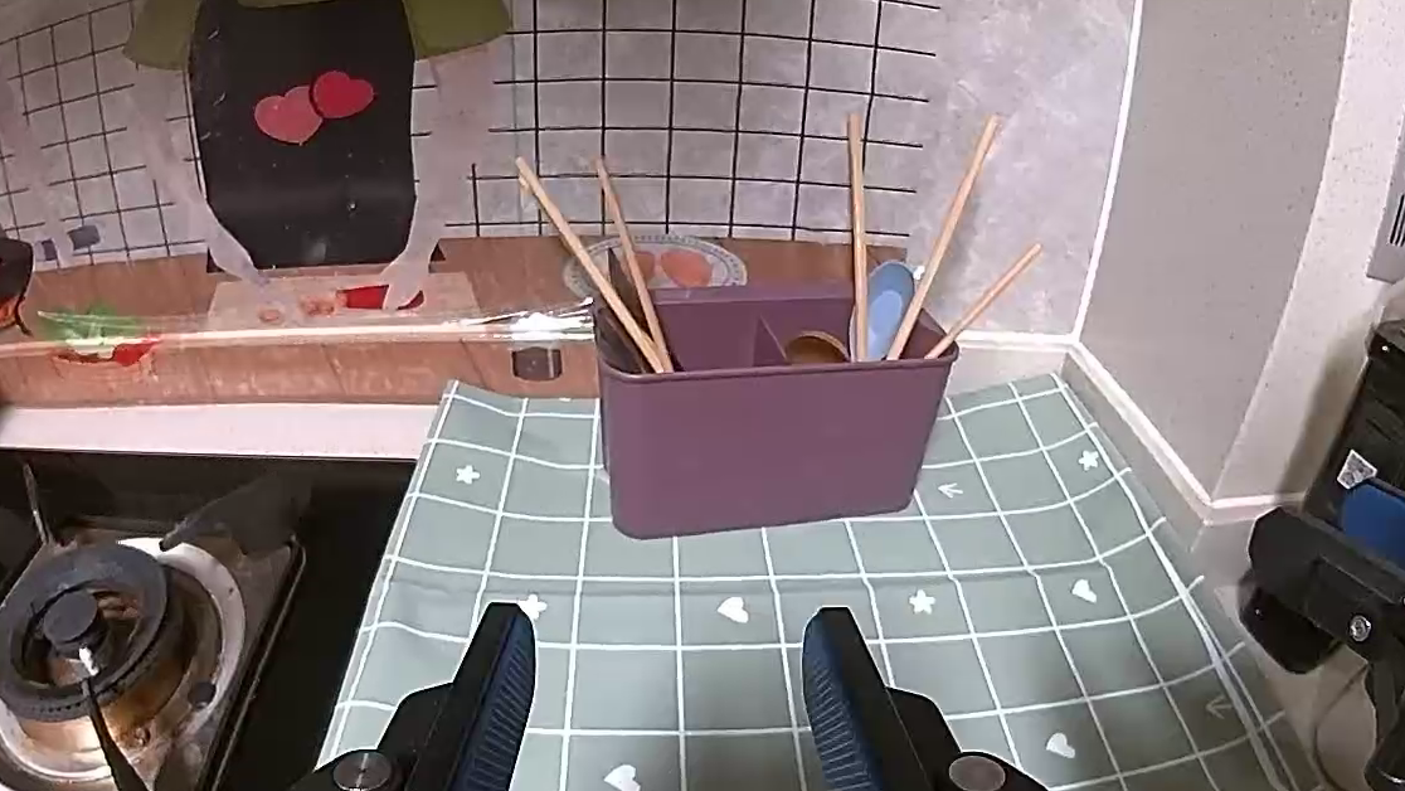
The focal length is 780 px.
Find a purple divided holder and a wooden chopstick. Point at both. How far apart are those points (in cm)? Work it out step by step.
Purple divided holder: at (734, 441), depth: about 39.3 cm
Wooden chopstick: at (608, 300), depth: about 39.5 cm
Gap across the image: about 9.7 cm
Depth gap = 39.5 - 39.3 = 0.2 cm
Distance = sqrt(gap across the image^2 + depth gap^2) = sqrt(9.7^2 + 0.2^2) = 9.7 cm
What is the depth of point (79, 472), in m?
0.439
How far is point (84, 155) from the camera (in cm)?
42.7
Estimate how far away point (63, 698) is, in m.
0.258
